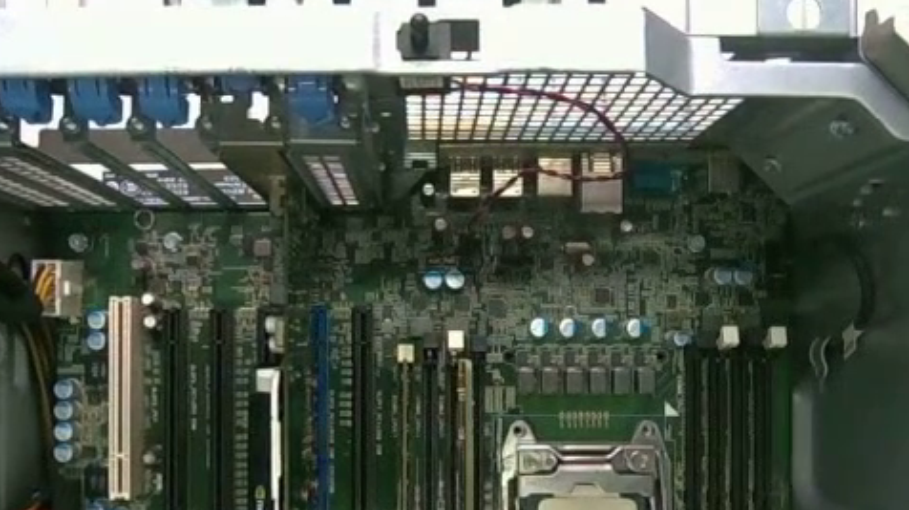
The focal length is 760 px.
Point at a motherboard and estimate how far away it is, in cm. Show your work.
Location: (356, 436)
Endpoints: (61, 482), (787, 433)
Size in the image = sqrt((787 - 61)^2 + (482 - 433)^2) = 728 px
Real size: about 31.5 cm
Distance from the camera = focal length * real size / size in the image = 760 * 31.5 / 728 = 32.9 cm
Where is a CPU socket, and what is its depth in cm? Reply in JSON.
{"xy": [589, 505], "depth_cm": 32.2}
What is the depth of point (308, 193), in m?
0.286
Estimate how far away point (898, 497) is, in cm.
25.9
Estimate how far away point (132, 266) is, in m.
0.328
